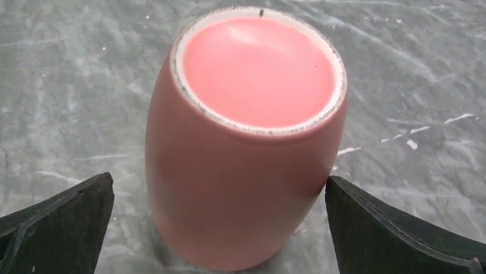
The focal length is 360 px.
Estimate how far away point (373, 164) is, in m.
0.224
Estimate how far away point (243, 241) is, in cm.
13.8
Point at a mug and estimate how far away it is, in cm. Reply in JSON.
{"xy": [247, 136], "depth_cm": 10.2}
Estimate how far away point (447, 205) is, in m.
0.215
